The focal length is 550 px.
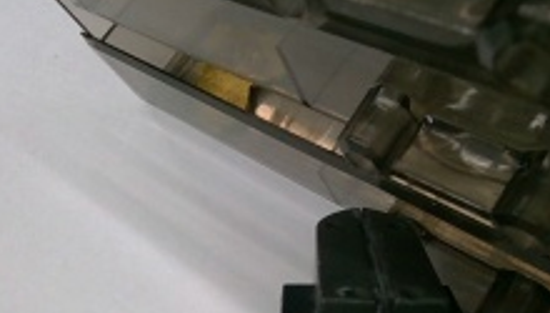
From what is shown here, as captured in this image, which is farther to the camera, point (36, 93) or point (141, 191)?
point (36, 93)

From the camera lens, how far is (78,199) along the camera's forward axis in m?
0.171

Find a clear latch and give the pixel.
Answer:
(468,169)

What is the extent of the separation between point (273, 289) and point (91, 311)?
0.054m

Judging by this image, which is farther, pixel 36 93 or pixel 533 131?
pixel 36 93

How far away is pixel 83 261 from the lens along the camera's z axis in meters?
0.159

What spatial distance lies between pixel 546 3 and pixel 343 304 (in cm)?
4.5

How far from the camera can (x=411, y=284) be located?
7.2 centimetres

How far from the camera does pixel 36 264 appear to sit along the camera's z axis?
0.165 m

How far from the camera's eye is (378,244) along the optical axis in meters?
0.083

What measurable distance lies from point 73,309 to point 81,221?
27 mm

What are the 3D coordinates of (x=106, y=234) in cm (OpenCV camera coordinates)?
(-4.9, 2.3, 16.0)

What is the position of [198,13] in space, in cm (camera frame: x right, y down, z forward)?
(-1.3, -2.5, 10.2)

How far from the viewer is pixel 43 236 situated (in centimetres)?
16.9

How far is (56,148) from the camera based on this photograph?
186mm

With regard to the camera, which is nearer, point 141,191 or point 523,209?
point 523,209

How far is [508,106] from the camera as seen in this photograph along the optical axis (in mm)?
63

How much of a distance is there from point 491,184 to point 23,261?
0.477 feet
